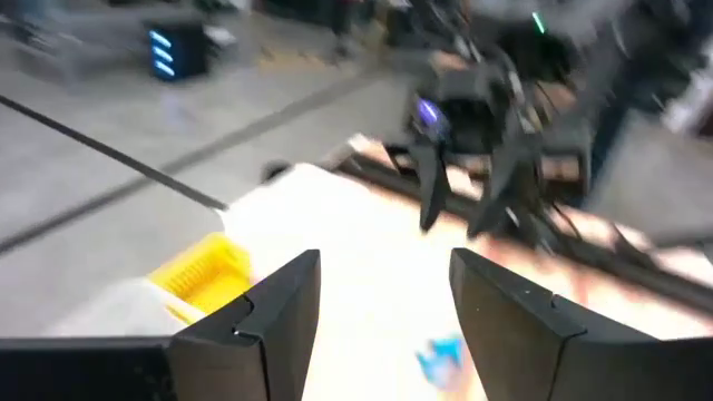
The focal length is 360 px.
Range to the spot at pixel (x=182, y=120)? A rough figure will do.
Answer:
273 centimeters
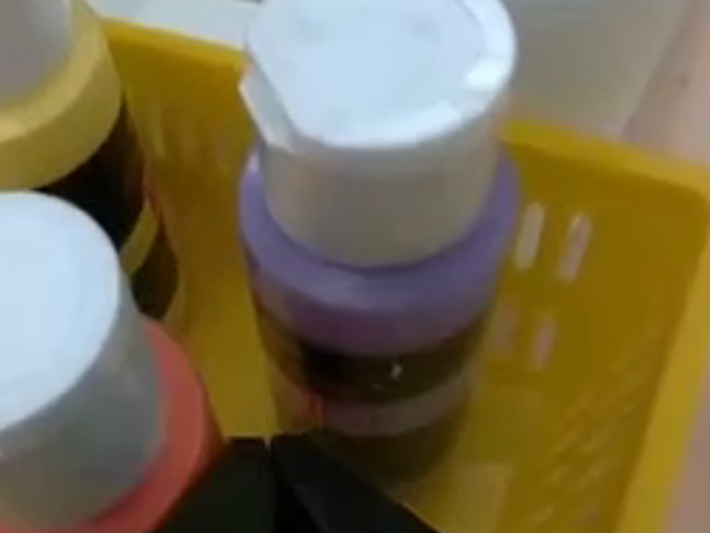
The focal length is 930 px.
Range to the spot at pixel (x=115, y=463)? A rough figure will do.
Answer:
8 centimeters
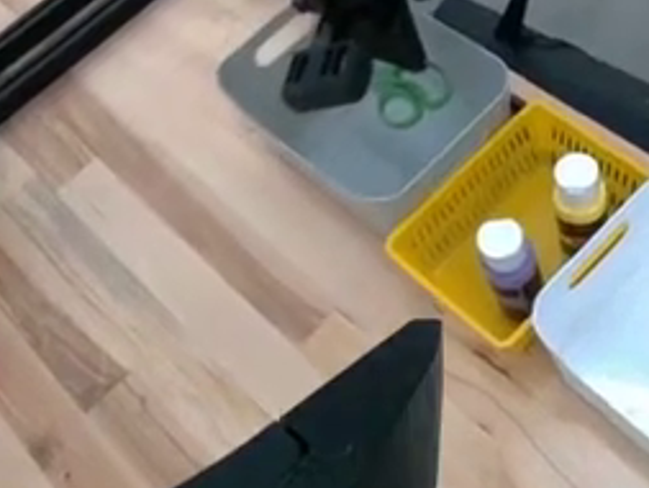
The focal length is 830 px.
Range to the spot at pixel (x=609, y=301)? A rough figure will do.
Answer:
53 centimeters
